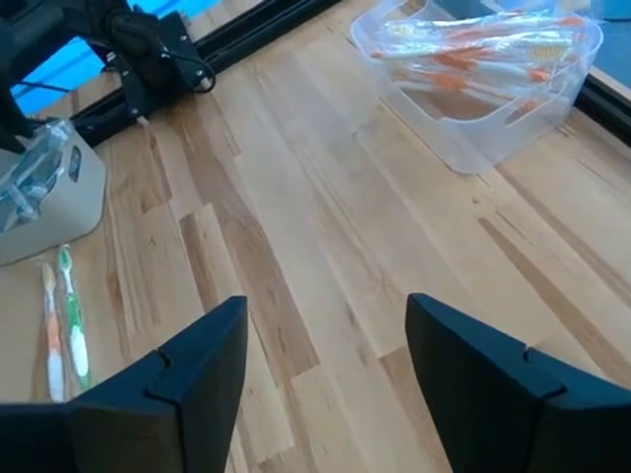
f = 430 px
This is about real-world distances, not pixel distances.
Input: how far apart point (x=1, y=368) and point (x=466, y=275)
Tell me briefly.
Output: Roughly 0.505 m in a straight line.
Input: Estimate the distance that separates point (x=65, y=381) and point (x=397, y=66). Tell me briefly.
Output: It comes to 0.471 m.
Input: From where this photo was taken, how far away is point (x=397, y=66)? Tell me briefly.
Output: Somewhere near 0.434 m.
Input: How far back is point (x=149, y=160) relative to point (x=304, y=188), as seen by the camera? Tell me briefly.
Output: Around 0.103 m deeper.
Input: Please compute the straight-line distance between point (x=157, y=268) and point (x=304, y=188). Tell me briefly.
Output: Close to 0.186 m.
